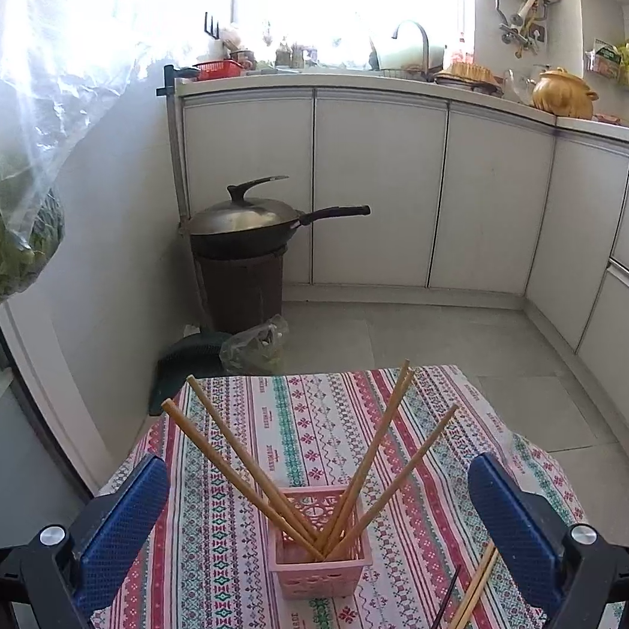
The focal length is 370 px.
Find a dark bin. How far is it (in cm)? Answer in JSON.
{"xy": [238, 289], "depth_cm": 94.6}
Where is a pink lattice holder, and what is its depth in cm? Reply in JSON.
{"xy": [302, 579], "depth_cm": 26.4}
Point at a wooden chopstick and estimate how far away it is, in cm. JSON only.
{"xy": [399, 482], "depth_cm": 24.4}
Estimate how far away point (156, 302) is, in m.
0.89
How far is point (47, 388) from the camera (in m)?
0.33
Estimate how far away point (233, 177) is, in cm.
101.4
